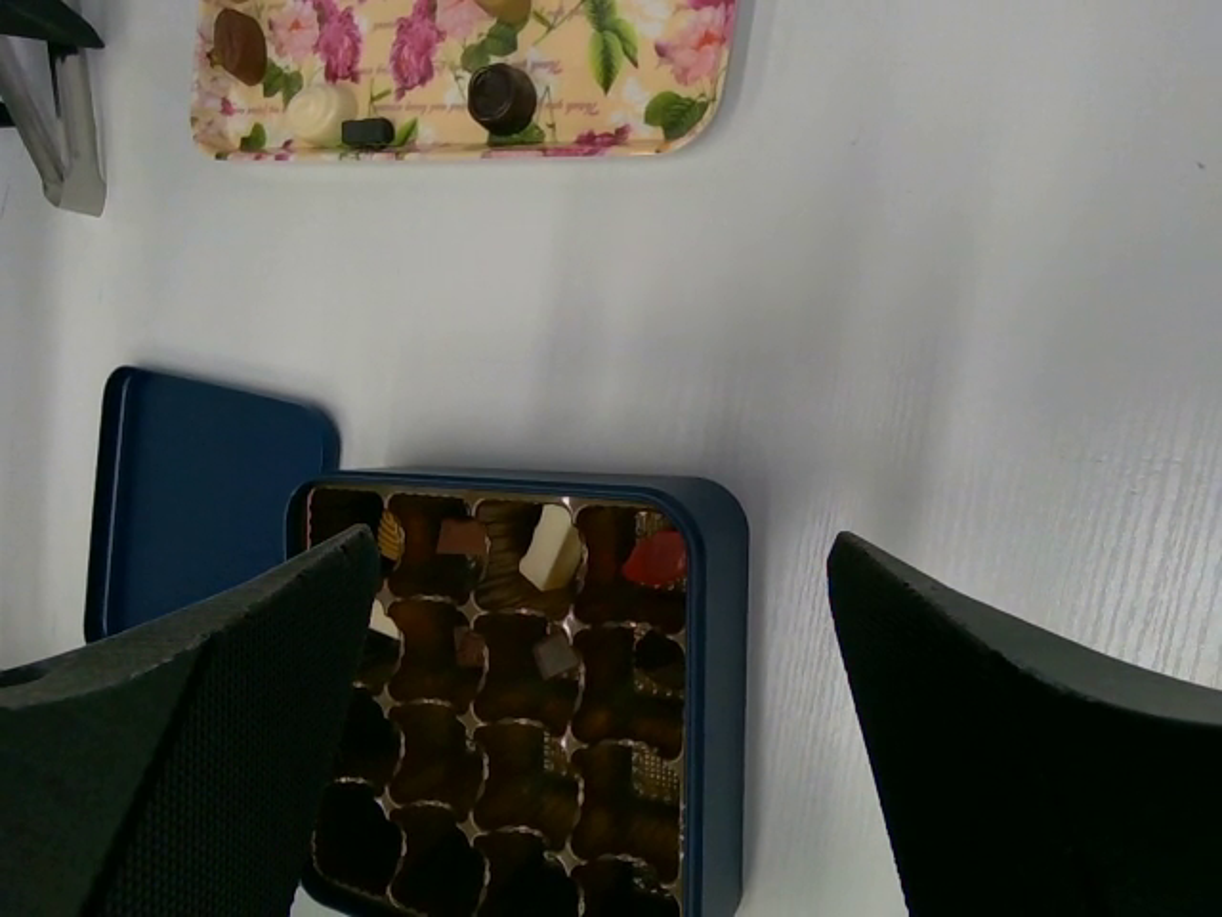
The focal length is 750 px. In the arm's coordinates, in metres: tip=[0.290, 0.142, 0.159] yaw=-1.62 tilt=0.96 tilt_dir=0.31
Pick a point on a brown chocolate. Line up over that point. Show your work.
Brown chocolate: at (239, 42)
Going straight down, the gripper lands at: (781, 508)
Error right in the picture ≈ -0.268 m
Error up in the picture ≈ 0.225 m
Picture right, in the arm's axes = (cos(yaw), sin(yaw)) = (cos(-1.62), sin(-1.62)) = (-0.049, -0.999)
Picture up, in the arm's axes = (-sin(yaw), cos(yaw)) = (0.999, -0.049)
Move = error right × picture right + error up × picture up = -0.268 × (-0.049, -0.999) + 0.225 × (0.999, -0.049) = (0.238, 0.257) m
Target = tip + move = (0.290, 0.142) + (0.238, 0.257) = (0.528, 0.399) m
Distance to move = √(0.238² + 0.257²) = 0.350 m
Already lined up (within 0.02 m)? 0.350 ≥ 0.02, so no
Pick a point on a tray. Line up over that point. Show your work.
Tray: at (625, 75)
Going straight down, the gripper lands at: (781, 508)
Error right in the picture ≈ -0.061 m
Error up in the picture ≈ 0.170 m
Picture right, in the arm's axes = (cos(yaw), sin(yaw)) = (cos(-1.62), sin(-1.62)) = (-0.049, -0.999)
Picture up, in the arm's axes = (-sin(yaw), cos(yaw)) = (0.999, -0.049)
Move = error right × picture right + error up × picture up = -0.061 × (-0.049, -0.999) + 0.170 × (0.999, -0.049) = (0.173, 0.053) m
Target = tip + move = (0.290, 0.142) + (0.173, 0.053) = (0.463, 0.195) m
Distance to move = √(0.173² + 0.053²) = 0.181 m
Already lined up (within 0.02 m)? 0.181 ≥ 0.02, so no
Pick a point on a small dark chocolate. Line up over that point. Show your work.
Small dark chocolate: at (503, 100)
Going straight down, the gripper lands at: (781, 508)
Error right in the picture ≈ -0.109 m
Error up in the picture ≈ 0.164 m
Picture right, in the arm's axes = (cos(yaw), sin(yaw)) = (cos(-1.62), sin(-1.62)) = (-0.049, -0.999)
Picture up, in the arm's axes = (-sin(yaw), cos(yaw)) = (0.999, -0.049)
Move = error right × picture right + error up × picture up = -0.109 × (-0.049, -0.999) + 0.164 × (0.999, -0.049) = (0.169, 0.101) m
Target = tip + move = (0.290, 0.142) + (0.169, 0.101) = (0.459, 0.243) m
Distance to move = √(0.169² + 0.101²) = 0.197 m
Already lined up (within 0.02 m)? 0.197 ≥ 0.02, so no
